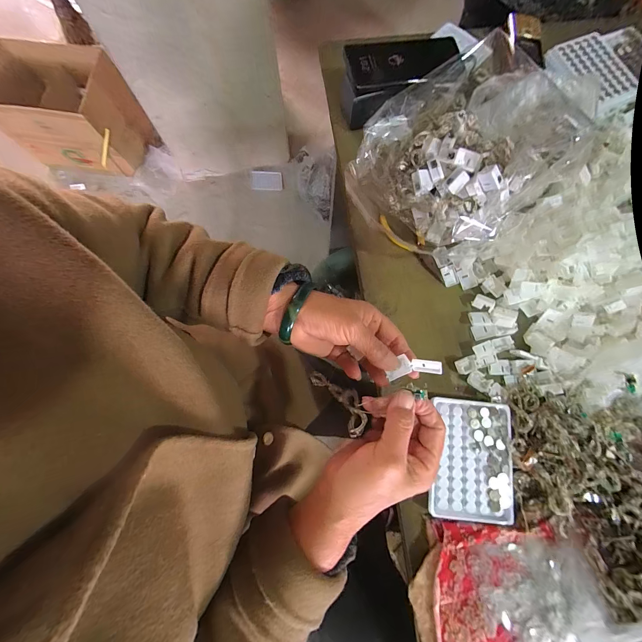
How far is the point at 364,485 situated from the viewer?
0.23 m

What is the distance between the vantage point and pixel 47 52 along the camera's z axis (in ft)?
3.16

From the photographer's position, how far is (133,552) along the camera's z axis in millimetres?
170

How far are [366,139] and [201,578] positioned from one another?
441mm

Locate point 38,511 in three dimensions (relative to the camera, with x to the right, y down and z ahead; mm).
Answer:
(-131, 89, 136)

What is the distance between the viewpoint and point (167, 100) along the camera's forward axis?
34.73 inches

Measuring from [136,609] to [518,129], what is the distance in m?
0.63

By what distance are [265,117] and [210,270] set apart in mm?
971

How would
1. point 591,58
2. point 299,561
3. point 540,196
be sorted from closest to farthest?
point 299,561, point 540,196, point 591,58

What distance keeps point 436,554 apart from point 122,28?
1177mm

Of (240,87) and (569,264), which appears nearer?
(569,264)

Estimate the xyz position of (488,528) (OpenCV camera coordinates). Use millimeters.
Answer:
(187, 231, 320)

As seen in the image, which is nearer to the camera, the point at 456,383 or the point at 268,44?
the point at 456,383

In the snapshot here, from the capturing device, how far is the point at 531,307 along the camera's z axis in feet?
1.19

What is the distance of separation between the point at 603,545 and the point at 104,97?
65.11 inches

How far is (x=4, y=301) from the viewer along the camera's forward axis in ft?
0.49

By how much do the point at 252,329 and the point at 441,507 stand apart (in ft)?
0.96

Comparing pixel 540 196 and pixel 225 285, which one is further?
pixel 540 196

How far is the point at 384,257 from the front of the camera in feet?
1.34

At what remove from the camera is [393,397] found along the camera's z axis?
0.25m

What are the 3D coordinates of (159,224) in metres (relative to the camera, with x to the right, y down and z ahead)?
(-0.163, -0.097, 0.295)

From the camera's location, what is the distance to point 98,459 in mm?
162

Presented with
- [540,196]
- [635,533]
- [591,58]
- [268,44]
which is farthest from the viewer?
[268,44]
